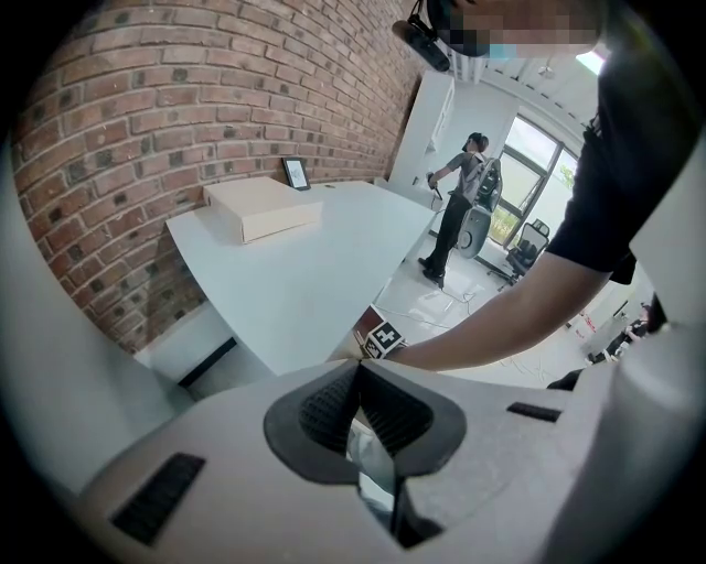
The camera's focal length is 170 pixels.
Farther one, the person @ (458,208) or the white table @ (298,274)? Answer in a sentence.
Answer:
The person is farther.
Which one is more distant from the lens: the cardboard box @ (263,208) or the surface at (263,348)? Answer in a sentence.
Answer:
It would be the cardboard box @ (263,208).
Let me check the distance from the person @ (458,208) to the cardboard box @ (263,208). No need to be exact. Answer in a sentence.
Answer:
That's roughly 1.70 m.
Which one is closer to the lens, the surface at (395,342) or the surface at (502,251), in this image? Answer in a sentence.
Answer:
The nearer one is the surface at (395,342).
So how far is the white table @ (298,274) from the surface at (263,348)? No need to be exact. Tell me briefly.
Answer:
Roughly 0.15 m in a straight line.
Depth to the surface at (424,226), please. No need to be exact. Tell me briefly.
Answer:
Approximately 0.74 m.
Report the depth difference of the surface at (414,226) with respect to the surface at (374,312). No need to be exact. Tell me briefly.
Answer:
By about 0.18 m.
